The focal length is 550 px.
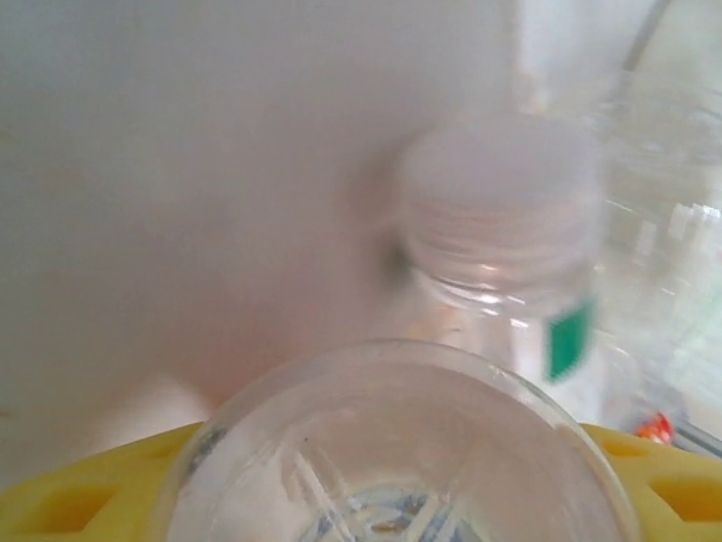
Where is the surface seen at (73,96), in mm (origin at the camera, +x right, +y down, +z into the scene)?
(-36, -22, 69)

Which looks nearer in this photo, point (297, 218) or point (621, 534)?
point (621, 534)

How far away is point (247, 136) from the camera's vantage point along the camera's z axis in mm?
90

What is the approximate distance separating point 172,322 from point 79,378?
16 mm

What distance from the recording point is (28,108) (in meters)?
0.066

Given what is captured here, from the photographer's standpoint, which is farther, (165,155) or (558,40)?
(558,40)

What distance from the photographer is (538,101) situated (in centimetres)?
15.3

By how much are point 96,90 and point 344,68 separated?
0.043m

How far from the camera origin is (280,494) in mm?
76

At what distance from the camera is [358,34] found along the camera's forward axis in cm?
9.7

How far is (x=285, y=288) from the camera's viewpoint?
11.2 centimetres

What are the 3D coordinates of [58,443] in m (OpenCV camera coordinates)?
(-0.048, 0.027, 0.090)

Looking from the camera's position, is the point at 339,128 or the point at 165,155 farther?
the point at 339,128

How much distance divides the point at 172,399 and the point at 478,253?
6.2 cm

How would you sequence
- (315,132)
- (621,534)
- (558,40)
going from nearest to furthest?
(621,534) < (315,132) < (558,40)

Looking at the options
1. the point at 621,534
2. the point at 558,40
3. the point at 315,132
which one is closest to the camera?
the point at 621,534

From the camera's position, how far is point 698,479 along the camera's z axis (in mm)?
69

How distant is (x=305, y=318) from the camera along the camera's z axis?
4.75 inches

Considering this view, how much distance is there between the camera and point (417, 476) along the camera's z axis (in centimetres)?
7.8

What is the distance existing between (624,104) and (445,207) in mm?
117

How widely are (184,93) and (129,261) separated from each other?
1.05 inches

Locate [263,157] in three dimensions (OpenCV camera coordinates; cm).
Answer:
(-1.7, -1.9, 9.4)

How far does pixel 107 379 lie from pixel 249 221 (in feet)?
0.113
